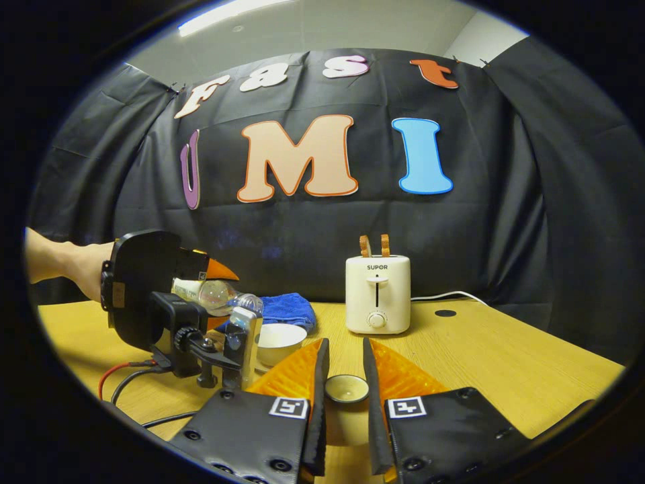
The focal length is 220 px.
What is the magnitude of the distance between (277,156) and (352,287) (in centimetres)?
51.5

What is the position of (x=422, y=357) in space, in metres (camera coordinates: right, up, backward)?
(0.152, -0.206, -0.261)

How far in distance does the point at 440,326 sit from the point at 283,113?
0.886m

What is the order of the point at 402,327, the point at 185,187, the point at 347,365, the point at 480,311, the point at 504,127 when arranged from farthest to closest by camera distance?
the point at 185,187 > the point at 504,127 > the point at 480,311 > the point at 402,327 > the point at 347,365

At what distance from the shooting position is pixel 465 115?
50.7 centimetres

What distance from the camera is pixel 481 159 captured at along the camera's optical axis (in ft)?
1.625

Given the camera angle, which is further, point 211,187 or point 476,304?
point 211,187

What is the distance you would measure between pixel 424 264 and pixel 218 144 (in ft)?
2.893

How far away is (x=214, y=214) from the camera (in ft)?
2.262

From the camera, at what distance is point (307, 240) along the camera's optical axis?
0.640 m

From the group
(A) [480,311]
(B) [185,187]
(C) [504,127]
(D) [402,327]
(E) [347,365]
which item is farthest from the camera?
(B) [185,187]

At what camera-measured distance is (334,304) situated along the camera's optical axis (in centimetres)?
65.4

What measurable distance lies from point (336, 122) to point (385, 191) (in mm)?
322

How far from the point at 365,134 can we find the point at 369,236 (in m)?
0.372

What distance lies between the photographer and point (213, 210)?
690 mm

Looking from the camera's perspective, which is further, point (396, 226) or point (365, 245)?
point (396, 226)

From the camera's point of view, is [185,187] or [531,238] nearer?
[531,238]

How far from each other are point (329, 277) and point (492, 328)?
480 millimetres

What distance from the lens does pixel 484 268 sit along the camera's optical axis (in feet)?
1.675

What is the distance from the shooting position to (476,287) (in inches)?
20.50

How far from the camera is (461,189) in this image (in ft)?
1.707

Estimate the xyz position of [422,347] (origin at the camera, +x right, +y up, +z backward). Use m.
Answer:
(0.167, -0.206, -0.296)

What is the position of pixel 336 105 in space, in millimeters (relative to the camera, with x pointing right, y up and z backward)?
(33, 550, -613)
